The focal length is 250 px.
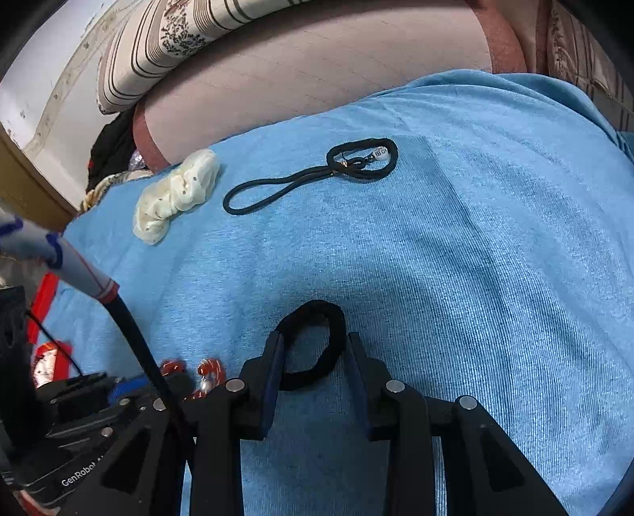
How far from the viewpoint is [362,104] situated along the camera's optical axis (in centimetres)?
27.1

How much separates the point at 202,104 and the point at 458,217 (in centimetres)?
41.6

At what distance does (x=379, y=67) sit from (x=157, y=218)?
1.177 feet

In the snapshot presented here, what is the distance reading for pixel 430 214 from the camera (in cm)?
13.5

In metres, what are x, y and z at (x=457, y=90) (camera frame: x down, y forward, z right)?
(-0.217, 0.221, 0.179)

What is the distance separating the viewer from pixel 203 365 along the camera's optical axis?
0.427 feet

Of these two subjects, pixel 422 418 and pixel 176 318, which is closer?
pixel 422 418

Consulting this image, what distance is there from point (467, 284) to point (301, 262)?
0.321 ft

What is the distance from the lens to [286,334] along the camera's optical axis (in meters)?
0.127

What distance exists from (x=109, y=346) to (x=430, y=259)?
0.301 metres

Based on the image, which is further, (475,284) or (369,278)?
(369,278)

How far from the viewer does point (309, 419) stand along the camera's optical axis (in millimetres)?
101

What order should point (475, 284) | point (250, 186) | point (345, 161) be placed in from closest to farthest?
point (475, 284) → point (345, 161) → point (250, 186)

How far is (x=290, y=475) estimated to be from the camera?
85mm

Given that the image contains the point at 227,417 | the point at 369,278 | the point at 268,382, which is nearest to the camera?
the point at 227,417

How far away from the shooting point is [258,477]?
0.088m

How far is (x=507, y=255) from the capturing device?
0.321 feet

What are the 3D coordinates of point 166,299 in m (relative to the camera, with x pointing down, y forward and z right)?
(0.033, 0.177, -0.127)

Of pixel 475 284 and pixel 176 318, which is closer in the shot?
pixel 475 284

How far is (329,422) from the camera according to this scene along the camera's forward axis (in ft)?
0.321

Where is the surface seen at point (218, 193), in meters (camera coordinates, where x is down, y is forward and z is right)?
(-0.070, 0.239, -0.103)

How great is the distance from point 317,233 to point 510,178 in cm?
14.3

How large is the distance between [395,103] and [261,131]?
0.629 feet
